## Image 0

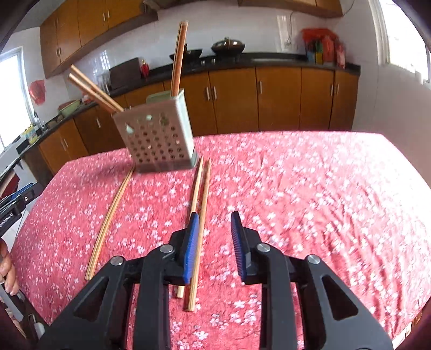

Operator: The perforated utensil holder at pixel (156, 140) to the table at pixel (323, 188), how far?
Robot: ~0.294 meters
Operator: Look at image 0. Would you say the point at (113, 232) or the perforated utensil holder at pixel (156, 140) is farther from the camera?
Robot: the perforated utensil holder at pixel (156, 140)
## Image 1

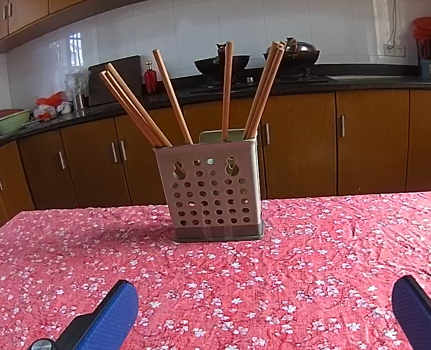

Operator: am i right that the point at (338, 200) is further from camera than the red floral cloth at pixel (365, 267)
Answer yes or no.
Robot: yes
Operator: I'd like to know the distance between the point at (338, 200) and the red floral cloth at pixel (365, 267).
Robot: ~0.186 meters
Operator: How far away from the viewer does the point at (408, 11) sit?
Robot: ~1.571 meters
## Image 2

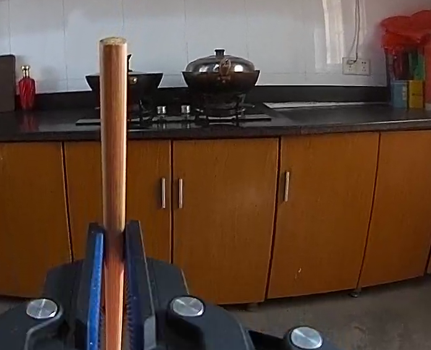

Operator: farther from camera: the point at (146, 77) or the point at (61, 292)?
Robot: the point at (146, 77)
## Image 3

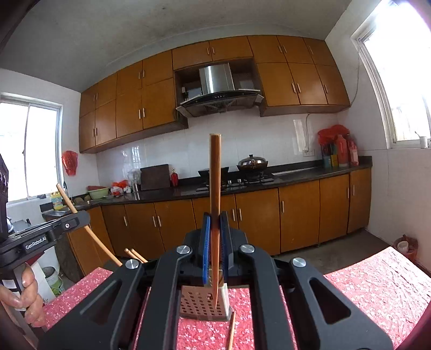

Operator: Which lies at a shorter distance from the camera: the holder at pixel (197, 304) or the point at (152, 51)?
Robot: the holder at pixel (197, 304)
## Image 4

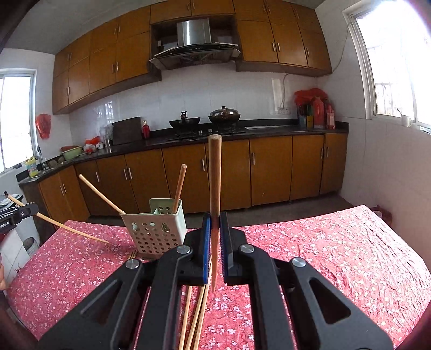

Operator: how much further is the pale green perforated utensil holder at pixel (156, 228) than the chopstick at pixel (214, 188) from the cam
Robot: ~0.199 meters
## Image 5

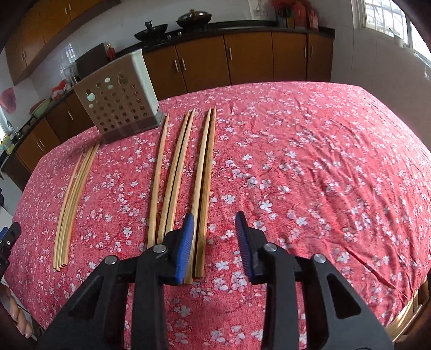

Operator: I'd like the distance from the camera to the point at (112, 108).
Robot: ~0.224 meters
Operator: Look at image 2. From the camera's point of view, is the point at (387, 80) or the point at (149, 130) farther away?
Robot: the point at (387, 80)
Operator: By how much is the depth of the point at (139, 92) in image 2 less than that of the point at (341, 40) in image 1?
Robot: 0.339 meters
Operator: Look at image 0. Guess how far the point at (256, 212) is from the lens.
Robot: ~0.217 meters
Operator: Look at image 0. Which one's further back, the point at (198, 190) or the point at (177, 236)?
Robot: the point at (198, 190)
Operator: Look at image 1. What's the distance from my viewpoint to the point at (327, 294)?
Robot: ~0.279 meters
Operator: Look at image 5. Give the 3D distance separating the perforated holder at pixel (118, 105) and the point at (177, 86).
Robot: ~1.141 meters
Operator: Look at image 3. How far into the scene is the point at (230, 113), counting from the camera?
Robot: ~1.849 meters
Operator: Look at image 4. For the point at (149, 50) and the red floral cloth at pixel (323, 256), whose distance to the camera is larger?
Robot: the point at (149, 50)
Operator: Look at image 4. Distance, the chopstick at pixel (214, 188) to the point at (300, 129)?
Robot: ~1.612 meters
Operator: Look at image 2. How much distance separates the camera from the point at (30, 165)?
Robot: ~1.207 meters
